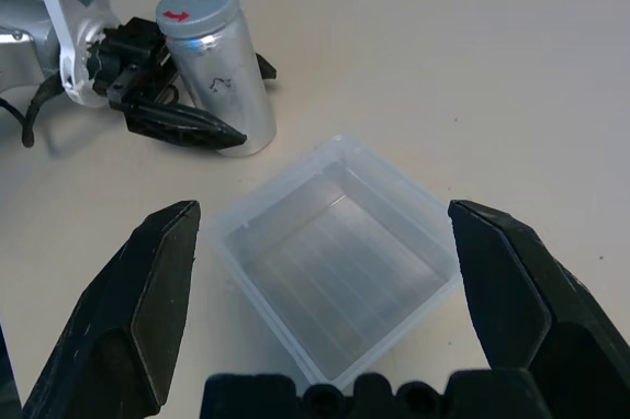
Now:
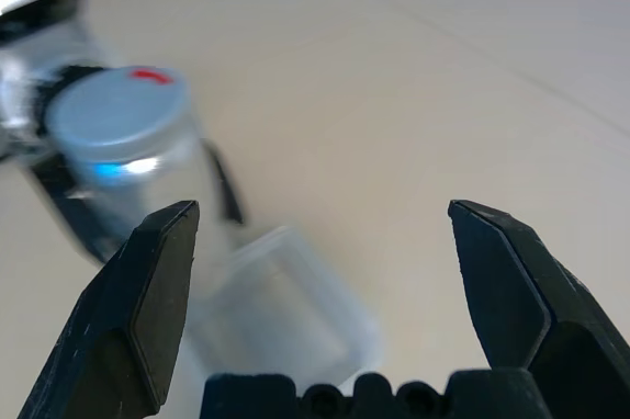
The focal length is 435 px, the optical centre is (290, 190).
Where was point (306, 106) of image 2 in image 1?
[351, 30]
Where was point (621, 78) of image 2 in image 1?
out of view
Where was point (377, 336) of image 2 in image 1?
hidden
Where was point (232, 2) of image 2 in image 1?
out of view
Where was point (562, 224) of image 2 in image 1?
out of view
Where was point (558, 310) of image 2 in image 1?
on the gripper
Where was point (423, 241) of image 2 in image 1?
[507, 140]
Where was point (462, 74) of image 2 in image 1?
out of view
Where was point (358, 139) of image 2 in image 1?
[414, 52]
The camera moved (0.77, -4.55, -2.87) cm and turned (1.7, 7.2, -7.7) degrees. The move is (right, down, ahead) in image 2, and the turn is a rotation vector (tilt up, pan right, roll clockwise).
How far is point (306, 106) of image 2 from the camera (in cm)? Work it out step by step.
Match in image 1: (351, 30)
Lens distortion: small
Corrected for the turn = (351, 30) rotated by (-1.7, -7.2, 7.7) degrees = (315, 52)
Disparity in y = 52 − 106 = -54 px
Pixels from centre = 52 − 190 = -138 px
Depth = (focal length × move down − pixels from centre × move ahead) / disparity = (435 × (-4.55) − (-138) × (-2.87)) / (-54) = (-1979.25 − 396.06) / (-54) = -2375.31 / (-54) = 44.0 cm
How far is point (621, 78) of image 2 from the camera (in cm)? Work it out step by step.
Match in image 1: out of view, so can't triangulate
Depth ≈ 45.4 cm
